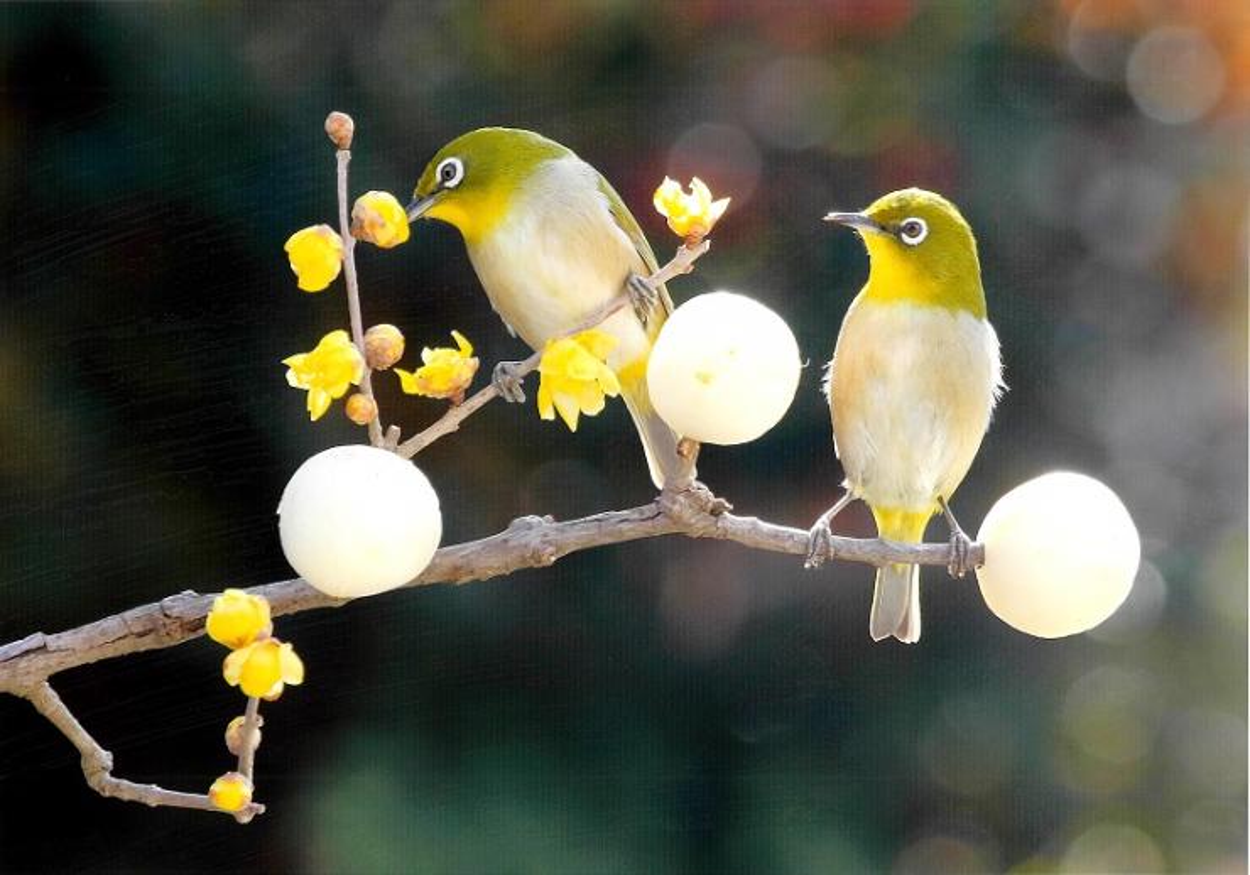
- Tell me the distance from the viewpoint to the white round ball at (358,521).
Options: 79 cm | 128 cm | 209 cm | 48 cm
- 48 cm
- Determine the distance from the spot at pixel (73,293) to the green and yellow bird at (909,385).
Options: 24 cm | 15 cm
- 24 cm
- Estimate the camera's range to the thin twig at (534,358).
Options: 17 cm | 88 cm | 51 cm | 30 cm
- 51 cm
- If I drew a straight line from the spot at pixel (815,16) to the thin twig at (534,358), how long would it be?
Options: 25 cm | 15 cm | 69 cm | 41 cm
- 25 cm
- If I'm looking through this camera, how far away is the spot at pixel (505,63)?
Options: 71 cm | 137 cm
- 71 cm
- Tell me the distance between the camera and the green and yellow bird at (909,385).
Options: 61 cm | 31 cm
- 61 cm
